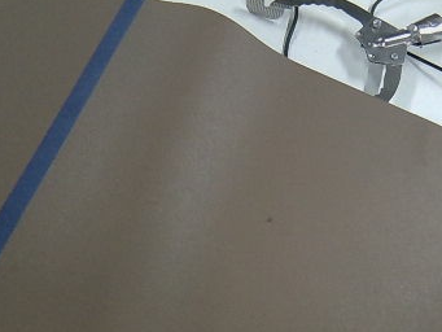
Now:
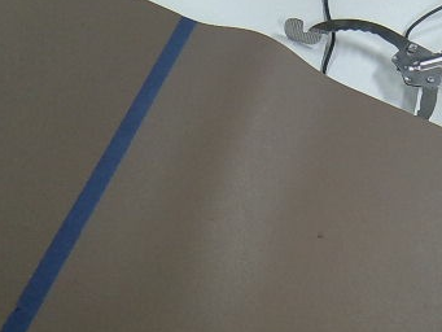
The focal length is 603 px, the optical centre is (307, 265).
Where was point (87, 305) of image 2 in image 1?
[27, 291]
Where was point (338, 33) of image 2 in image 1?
[302, 7]
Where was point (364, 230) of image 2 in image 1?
[316, 213]
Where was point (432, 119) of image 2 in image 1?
[392, 99]
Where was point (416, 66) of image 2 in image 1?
[380, 43]
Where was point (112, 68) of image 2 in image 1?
[55, 45]
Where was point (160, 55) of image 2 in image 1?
[106, 32]
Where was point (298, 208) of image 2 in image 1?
[248, 191]
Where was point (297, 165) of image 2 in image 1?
[248, 147]
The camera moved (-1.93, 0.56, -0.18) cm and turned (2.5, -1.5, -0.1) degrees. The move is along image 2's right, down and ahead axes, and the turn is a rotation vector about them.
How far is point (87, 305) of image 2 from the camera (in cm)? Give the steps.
Same point in image 1: (27, 291)
Lens distortion: small
With the camera's turn undone = (27, 291) rotated by (-2.5, 1.5, 0.1) degrees = (45, 316)
Shift in x = 45 - 87 = -42 px
Pixels from centre = 45 - 307 = -262 px
Depth = (focal length * move right - pixels from centre * move ahead) / shift = (603 * (-1.93) - (-262) * (-0.18)) / (-42) = (-1163.79 - 47.16) / (-42) = -1210.95 / (-42) = 28.8 cm
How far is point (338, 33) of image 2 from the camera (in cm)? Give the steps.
Same point in image 1: (302, 7)
Lens distortion: small
With the camera's turn undone = (302, 7) rotated by (-2.5, 1.5, 0.1) degrees = (318, 38)
Shift in x = 318 - 338 = -20 px
Pixels from centre = 318 - 307 = 11 px
Depth = (focal length * move right - pixels from centre * move ahead) / shift = (603 * (-1.93) - 11 * (-0.18)) / (-20) = (-1163.79 - (-1.98)) / (-20) = -1161.81 / (-20) = 58.1 cm
